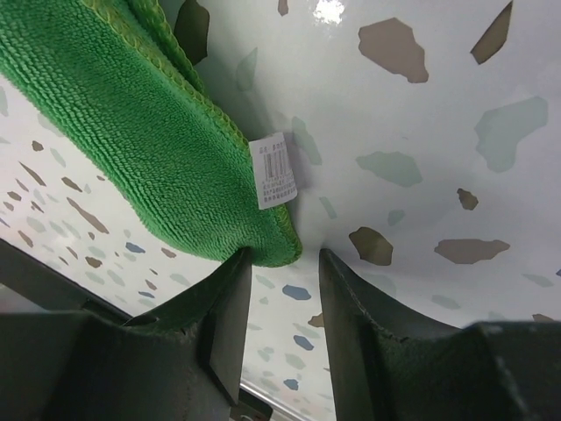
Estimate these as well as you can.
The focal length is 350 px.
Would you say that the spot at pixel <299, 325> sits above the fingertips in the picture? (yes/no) No.
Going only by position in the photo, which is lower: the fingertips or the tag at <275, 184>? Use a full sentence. The fingertips are lower in the photo.
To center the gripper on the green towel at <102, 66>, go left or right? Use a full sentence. In the photo, the green towel at <102, 66> is found to the left of the gripper.
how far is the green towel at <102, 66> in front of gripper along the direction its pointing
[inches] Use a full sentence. Moving straight along its axis, the tool tip reaches the level of the green towel at <102, 66> after 0.5 in.
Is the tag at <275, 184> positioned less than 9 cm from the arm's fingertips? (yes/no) Yes.
